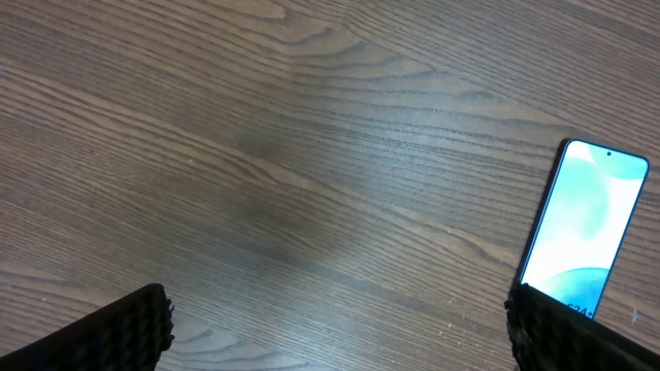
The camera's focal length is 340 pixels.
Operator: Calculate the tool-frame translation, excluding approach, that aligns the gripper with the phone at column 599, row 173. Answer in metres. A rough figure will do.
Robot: 0.23m right, 0.04m down
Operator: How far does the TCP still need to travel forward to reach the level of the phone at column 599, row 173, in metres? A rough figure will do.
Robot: about 0.19m
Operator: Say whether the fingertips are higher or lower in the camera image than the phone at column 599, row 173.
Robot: lower
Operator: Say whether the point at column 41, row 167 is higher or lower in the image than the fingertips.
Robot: higher
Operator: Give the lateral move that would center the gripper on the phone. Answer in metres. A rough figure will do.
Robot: 0.23m right
